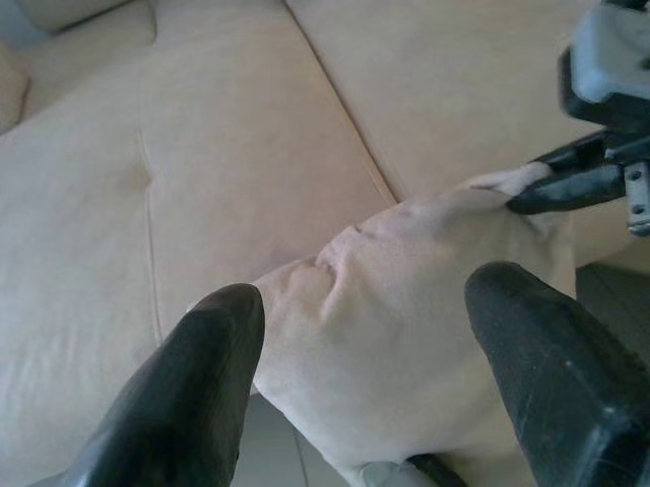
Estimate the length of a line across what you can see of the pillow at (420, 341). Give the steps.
Physical size ≈ 18.8 cm
Opposite edges: (386, 209), (449, 452)
Size in the image = √((449 − 386)² + (452 − 209)²) = 251 px
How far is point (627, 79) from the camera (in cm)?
15.4
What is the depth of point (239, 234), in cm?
45.3
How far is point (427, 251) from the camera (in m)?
0.267
